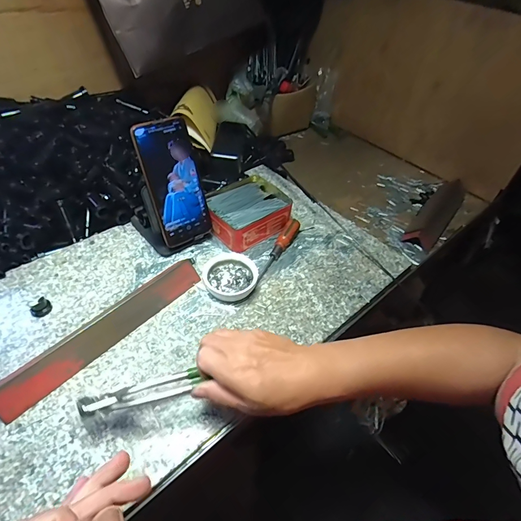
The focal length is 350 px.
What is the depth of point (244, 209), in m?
0.55
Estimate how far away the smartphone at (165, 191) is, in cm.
49.1
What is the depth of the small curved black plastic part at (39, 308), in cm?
43.9
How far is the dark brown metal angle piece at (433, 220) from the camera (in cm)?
66.4
